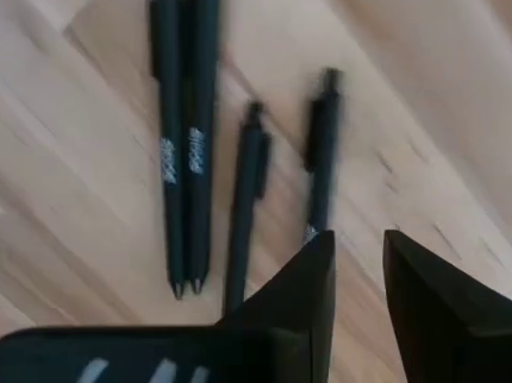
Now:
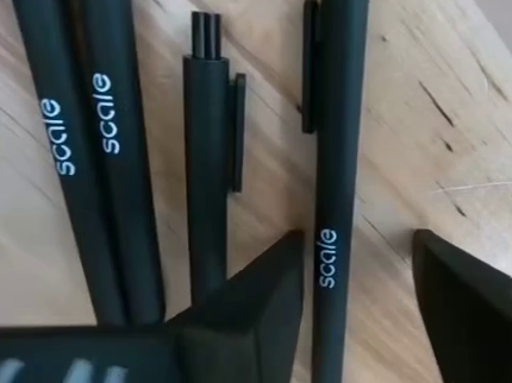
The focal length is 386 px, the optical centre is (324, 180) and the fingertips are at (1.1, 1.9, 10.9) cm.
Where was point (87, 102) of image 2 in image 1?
[184, 142]
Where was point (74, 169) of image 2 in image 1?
[174, 179]
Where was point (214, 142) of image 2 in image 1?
[253, 171]
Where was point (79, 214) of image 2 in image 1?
[170, 205]
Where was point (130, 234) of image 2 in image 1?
[197, 219]
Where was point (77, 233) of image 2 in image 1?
[168, 217]
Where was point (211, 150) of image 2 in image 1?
[250, 175]
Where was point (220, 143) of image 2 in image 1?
[255, 171]
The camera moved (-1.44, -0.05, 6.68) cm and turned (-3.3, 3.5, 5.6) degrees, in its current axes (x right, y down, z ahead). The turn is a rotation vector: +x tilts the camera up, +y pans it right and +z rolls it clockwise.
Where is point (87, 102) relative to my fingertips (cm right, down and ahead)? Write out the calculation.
Match in image 1: (184, 142)
Lens distortion: small
With the camera's turn undone = (184, 142) rotated by (3.3, -3.5, -5.6) degrees = (151, 134)
Disparity in x = 151 - 87 = 64 px
Pixels from centre = 151 - 324 = -173 px
Depth = (focal length · move right - pixels from centre · move ahead) / disparity = (386 · (-1.44) - (-173) · 6.68) / 64 = (-555.84 - (-1155.64)) / 64 = 599.8 / 64 = 9.4 cm
Right of the camera = (x - centre x) · depth / focal length = (87 - 324) · 9.4 / 386 = -5.8 cm
Down from the camera = (y - centre y) · depth / focal length = (102 - 180) · 9.4 / 386 = -1.9 cm
Offset = (right, down, depth) - fingertips = (-5.8, -1.9, 9.4) - (1.1, 1.9, 10.9) = (-6.9, -3.8, -1.5) cm
If I closed now, would that point be between the fingertips? no
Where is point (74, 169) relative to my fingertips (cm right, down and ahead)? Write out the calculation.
Match in image 1: (174, 179)
Lens distortion: small
With the camera's turn undone = (174, 179) rotated by (3.3, -3.5, -5.6) degrees = (146, 173)
Disparity in x = 146 - 74 = 72 px
Pixels from centre = 146 - 324 = -178 px
Depth = (focal length · move right - pixels from centre · move ahead) / disparity = (386 · (-1.44) - (-178) · 6.68) / 72 = (-555.84 - (-1189.04)) / 72 = 633.2 / 72 = 8.8 cm
Right of the camera = (x - centre x) · depth / focal length = (74 - 324) · 8.8 / 386 = -5.7 cm
Down from the camera = (y - centre y) · depth / focal length = (169 - 180) · 8.8 / 386 = -0.3 cm
Offset = (right, down, depth) - fingertips = (-5.7, -0.3, 8.8) - (1.1, 1.9, 10.9) = (-6.8, -2.2, -2.1) cm
If I closed now, would that point be between the fingertips? no
